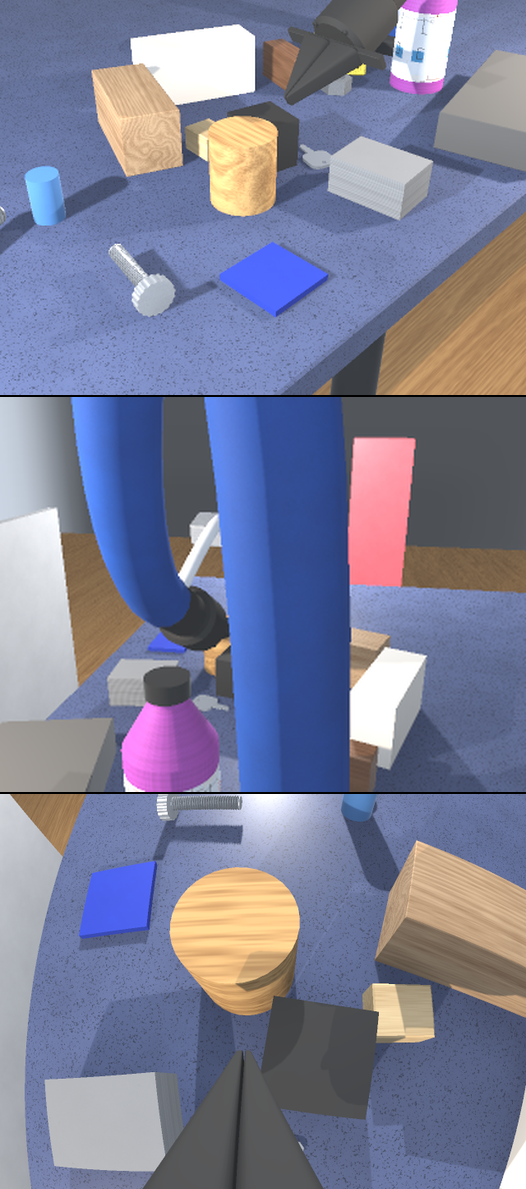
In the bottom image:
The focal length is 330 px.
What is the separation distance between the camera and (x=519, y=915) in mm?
139

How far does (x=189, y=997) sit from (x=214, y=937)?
72 millimetres

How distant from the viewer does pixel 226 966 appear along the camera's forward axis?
0.132 m

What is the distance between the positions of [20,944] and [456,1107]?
708 mm

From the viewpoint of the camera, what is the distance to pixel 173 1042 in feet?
0.629

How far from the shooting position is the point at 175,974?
7.99 inches

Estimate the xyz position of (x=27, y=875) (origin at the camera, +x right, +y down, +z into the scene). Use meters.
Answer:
(-0.484, -0.238, 0.517)

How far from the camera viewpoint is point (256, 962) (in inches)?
5.20

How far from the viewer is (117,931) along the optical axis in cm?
21.0

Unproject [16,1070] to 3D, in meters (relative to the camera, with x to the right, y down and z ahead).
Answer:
(-0.466, 0.147, 0.479)

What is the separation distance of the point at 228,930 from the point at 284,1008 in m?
0.042

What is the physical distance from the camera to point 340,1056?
5.38 inches

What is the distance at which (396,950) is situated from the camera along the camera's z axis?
17.4 centimetres

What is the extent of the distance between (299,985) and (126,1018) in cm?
11.3

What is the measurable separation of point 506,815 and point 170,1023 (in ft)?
1.199

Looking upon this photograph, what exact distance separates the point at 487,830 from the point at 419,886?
179 millimetres

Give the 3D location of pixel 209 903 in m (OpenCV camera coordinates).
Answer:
(-0.024, -0.040, 0.141)

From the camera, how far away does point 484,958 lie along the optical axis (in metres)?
0.142
